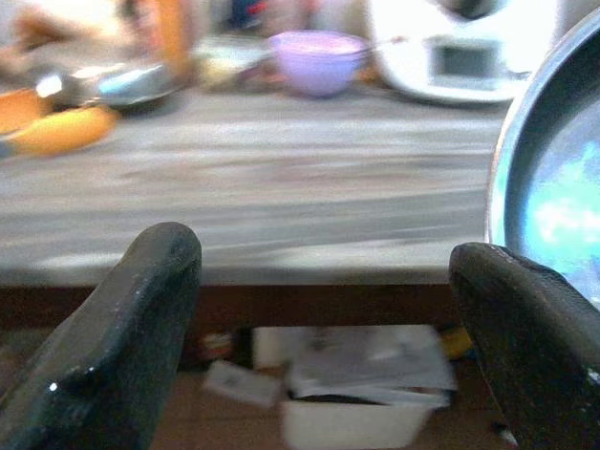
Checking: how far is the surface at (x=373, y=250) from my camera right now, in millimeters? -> 256 mm, roughly.
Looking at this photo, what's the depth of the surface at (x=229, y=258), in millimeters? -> The camera is 238 mm from the surface at (x=229, y=258).
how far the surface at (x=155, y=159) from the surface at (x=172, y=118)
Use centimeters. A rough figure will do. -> roughly 10 cm
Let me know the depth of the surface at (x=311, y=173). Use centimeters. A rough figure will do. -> I'd estimate 34 cm.
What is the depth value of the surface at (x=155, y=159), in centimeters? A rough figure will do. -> Estimated at 34 cm.
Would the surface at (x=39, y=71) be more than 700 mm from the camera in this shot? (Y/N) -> N
